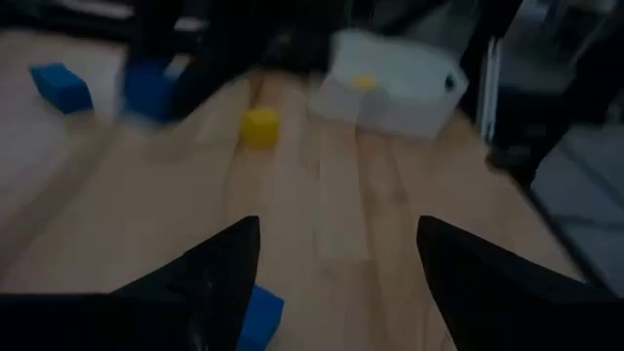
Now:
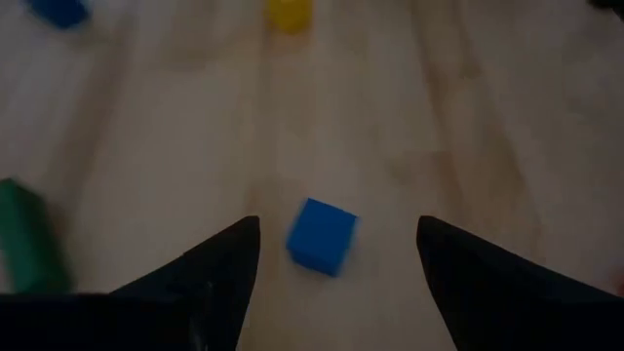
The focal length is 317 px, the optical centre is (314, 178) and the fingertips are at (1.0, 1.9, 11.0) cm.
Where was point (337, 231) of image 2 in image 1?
[268, 312]
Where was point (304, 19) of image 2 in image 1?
[272, 141]
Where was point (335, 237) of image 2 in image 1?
[266, 316]
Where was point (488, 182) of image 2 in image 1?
[405, 291]
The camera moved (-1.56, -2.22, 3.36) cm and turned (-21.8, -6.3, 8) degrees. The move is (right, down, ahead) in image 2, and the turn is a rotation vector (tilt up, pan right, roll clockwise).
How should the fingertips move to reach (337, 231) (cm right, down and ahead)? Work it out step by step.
Same point in image 1: (268, 312)
Lens distortion: small
With the camera's turn undone = (268, 312) rotated by (21.8, 6.3, -8) degrees = (315, 186)
Disparity in y = 186 - 231 = -45 px
Pixels from centre = 186 - 178 = 8 px
Depth = (focal length * move down - pixels from centre * move ahead) / disparity = (317 * (-2.22) - 8 * 3.36) / (-45) = (-703.74 - 26.88) / (-45) = -730.62 / (-45) = 16.2 cm
Right of the camera = (x - centre x) * depth / focal length = (337 - 314) * 16.2 / 317 = 1.2 cm
Down from the camera = (y - centre y) * depth / focal length = (231 - 178) * 16.2 / 317 = 2.7 cm
Offset = (right, down, depth) - fingertips = (1.2, 2.7, 16.2) - (1.0, 1.9, 11.0) = (0.2, 0.8, 5.2) cm
Between the fingers? no
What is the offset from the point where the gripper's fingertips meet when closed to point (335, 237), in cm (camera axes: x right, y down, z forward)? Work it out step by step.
Same point in image 1: (266, 316)
Lens distortion: small
With the camera's turn undone = (266, 316) rotated by (21.8, 6.3, -8) degrees = (314, 190)
Disparity in y = 190 - 237 = -47 px
Pixels from centre = 190 - 178 = 12 px
Depth = (focal length * move down - pixels from centre * move ahead) / disparity = (317 * (-2.22) - 12 * 3.36) / (-47) = (-703.74 - 40.32) / (-47) = -744.06 / (-47) = 15.8 cm
Right of the camera = (x - centre x) * depth / focal length = (335 - 314) * 15.8 / 317 = 1.0 cm
Down from the camera = (y - centre y) * depth / focal length = (237 - 178) * 15.8 / 317 = 2.9 cm
Offset = (right, down, depth) - fingertips = (1.0, 2.9, 15.8) - (1.0, 1.9, 11.0) = (0.0, 1.0, 4.8) cm
Between the fingers? no
